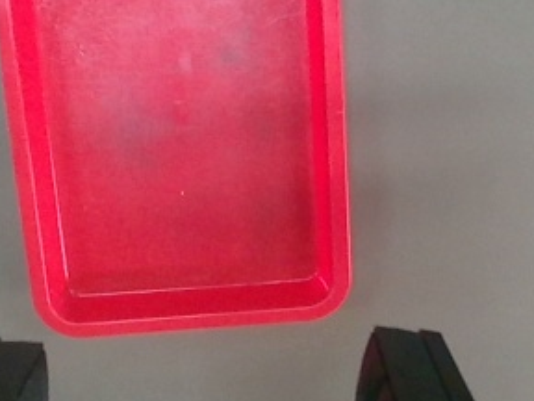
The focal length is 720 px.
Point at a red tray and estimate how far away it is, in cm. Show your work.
Location: (169, 47)
Edge pixels: (11, 135), (344, 113)
Apparent span = sqrt((344 - 11)^2 + (135 - 113)^2) = 334 px
Physical span ≈ 26.3 cm
Distance = focal length * physical span / apparent span = 720 * 26.3 / 334 = 56.7 cm
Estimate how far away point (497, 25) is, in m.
0.585
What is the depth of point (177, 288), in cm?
62.1
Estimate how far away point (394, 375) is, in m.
0.208
